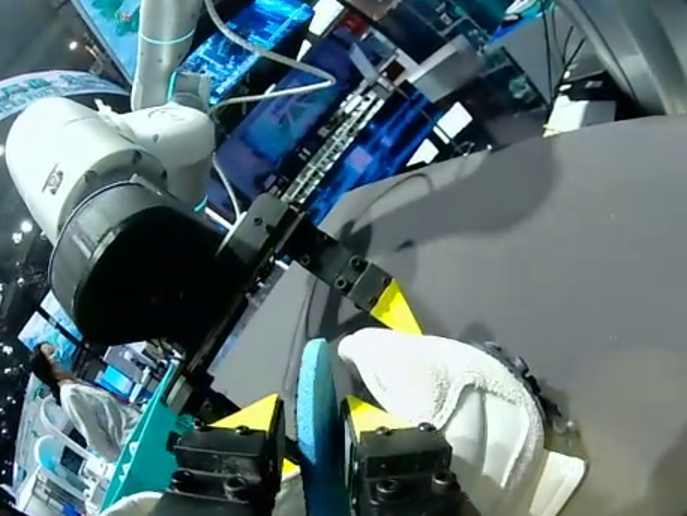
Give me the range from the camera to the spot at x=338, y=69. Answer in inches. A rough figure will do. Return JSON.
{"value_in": 96}
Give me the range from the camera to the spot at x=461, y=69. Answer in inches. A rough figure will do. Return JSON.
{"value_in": 115}
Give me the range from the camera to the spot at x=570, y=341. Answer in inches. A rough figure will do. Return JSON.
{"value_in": 6}
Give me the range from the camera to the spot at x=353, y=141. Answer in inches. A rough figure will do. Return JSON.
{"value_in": 96}
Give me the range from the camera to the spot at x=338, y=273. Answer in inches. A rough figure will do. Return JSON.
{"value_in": 6}
